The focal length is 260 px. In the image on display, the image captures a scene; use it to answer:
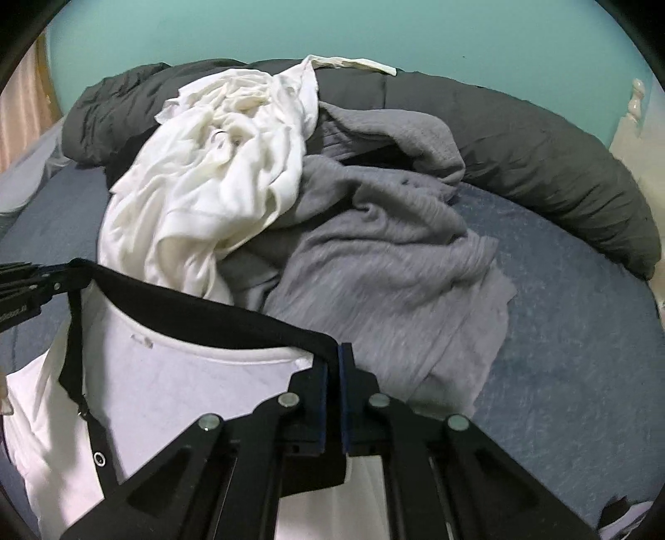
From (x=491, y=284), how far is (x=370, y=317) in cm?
17.9

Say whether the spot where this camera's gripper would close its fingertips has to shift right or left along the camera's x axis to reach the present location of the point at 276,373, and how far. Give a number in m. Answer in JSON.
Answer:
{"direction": "left", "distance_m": 0.031}

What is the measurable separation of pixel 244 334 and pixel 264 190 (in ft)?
0.324

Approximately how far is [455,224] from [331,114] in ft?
0.835

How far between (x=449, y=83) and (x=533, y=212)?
11.30 inches

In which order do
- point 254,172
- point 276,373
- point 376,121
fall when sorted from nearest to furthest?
point 276,373
point 254,172
point 376,121

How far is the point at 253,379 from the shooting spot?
0.131m

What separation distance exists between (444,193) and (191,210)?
1.000 ft

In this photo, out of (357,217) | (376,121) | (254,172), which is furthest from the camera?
(376,121)

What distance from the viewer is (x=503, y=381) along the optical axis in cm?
19.8

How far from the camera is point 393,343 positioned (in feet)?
0.571

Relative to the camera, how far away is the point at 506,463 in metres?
0.042

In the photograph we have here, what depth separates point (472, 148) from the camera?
31.2cm

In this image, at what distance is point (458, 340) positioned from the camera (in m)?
0.194

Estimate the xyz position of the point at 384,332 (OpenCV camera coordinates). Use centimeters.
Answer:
(3.8, 3.6, 17.7)

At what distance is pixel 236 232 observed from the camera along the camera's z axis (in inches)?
6.04

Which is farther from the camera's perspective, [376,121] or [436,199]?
[376,121]

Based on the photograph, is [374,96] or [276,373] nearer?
[276,373]

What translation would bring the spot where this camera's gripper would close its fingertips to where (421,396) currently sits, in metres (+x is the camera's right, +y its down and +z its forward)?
(0.063, 0.044, 0.032)

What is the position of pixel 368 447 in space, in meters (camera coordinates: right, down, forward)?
(0.011, 0.048, 0.062)

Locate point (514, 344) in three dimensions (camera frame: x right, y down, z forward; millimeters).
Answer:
(201, 67, 222)

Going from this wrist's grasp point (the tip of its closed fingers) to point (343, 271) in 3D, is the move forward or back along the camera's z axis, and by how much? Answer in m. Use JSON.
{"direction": "forward", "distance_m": 0.044}

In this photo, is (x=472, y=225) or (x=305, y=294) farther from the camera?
(x=472, y=225)

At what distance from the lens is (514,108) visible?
0.299m

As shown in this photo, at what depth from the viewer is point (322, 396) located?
0.084m

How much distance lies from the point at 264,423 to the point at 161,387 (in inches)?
4.79

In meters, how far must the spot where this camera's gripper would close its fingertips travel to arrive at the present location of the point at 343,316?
0.042
